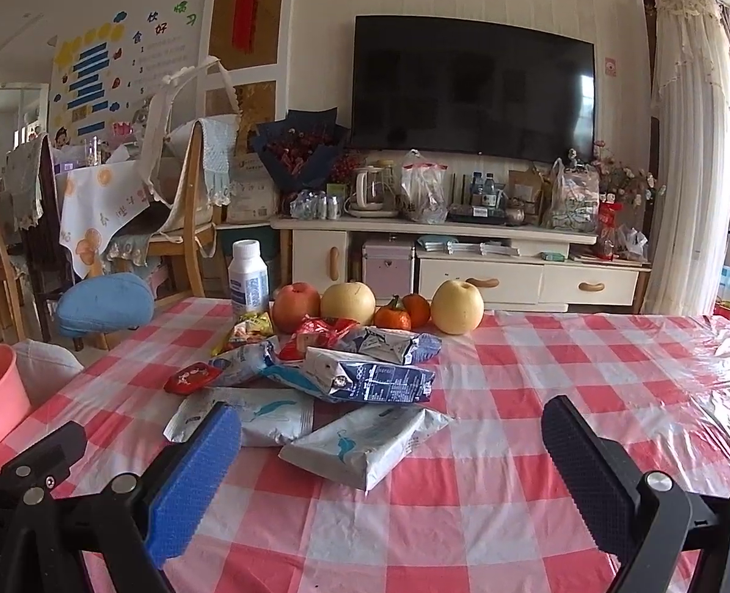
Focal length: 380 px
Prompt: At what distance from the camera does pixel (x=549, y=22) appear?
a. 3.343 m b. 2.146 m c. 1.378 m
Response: c

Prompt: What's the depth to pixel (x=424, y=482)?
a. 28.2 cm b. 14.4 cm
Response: a

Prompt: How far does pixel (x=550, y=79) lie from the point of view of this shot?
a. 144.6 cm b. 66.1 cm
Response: a

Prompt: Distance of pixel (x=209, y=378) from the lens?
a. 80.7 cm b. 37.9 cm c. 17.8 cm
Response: b

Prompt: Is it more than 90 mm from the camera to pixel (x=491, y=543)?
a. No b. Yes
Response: b

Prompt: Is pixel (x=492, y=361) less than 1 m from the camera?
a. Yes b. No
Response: a

